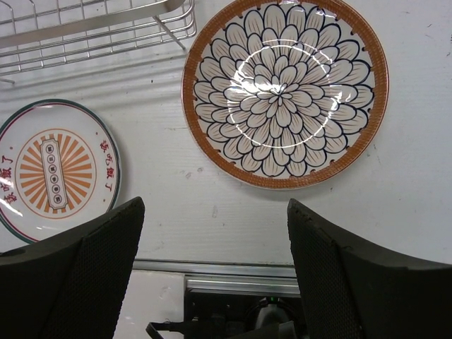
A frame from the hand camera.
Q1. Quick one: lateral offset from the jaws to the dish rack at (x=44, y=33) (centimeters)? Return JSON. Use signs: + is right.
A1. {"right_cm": -15.2}

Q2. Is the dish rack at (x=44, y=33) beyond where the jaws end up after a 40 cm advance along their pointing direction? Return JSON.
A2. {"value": false}

